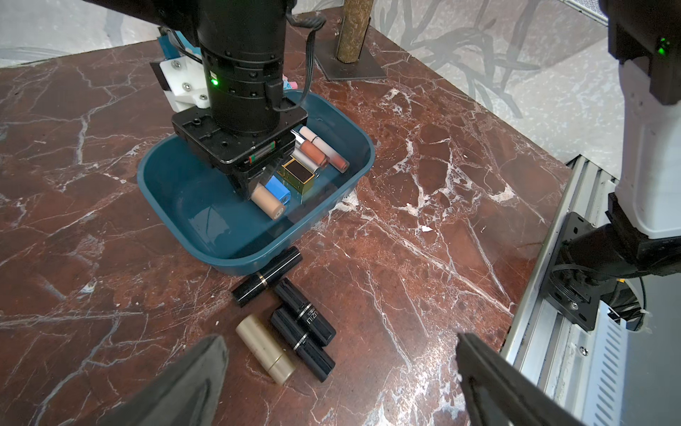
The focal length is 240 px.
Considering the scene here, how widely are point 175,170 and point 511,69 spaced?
28.10 inches

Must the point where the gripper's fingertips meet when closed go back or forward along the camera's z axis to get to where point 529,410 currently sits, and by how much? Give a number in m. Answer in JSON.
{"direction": "back", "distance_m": 0.036}

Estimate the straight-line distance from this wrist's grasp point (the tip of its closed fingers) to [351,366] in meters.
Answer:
0.177

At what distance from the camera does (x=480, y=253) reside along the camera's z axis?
350 mm

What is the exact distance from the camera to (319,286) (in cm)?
27.7

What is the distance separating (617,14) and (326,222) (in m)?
0.293

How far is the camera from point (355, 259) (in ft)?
0.992

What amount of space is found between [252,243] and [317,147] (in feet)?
0.530

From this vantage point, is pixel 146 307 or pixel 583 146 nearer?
pixel 146 307

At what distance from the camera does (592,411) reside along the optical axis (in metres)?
0.267

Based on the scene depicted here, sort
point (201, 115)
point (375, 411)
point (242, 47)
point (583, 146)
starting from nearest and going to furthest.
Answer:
point (242, 47) < point (201, 115) < point (375, 411) < point (583, 146)

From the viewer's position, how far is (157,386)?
2.64 inches

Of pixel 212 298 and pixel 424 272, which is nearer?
pixel 212 298

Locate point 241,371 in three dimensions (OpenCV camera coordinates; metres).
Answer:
(-0.091, 0.140, 0.223)

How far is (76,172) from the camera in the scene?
281 mm

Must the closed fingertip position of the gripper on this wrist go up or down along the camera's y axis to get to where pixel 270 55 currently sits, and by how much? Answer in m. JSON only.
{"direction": "up", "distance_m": 0.148}

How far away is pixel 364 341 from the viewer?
0.845ft

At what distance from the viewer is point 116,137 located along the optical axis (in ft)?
1.040

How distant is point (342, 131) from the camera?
361 mm

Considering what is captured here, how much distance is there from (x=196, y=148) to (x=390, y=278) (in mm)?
244

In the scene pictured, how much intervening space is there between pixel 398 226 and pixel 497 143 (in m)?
0.335

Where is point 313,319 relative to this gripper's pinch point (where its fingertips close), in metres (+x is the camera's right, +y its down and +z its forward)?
(-0.026, 0.051, 0.145)

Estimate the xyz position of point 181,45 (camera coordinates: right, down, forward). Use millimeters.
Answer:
(-146, -143, 220)

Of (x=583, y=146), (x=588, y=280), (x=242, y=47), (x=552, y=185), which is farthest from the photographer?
(x=583, y=146)

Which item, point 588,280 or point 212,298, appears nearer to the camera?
point 212,298

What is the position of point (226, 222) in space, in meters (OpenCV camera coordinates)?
(-0.135, 0.013, 0.288)

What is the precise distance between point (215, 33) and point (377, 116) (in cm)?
36.0
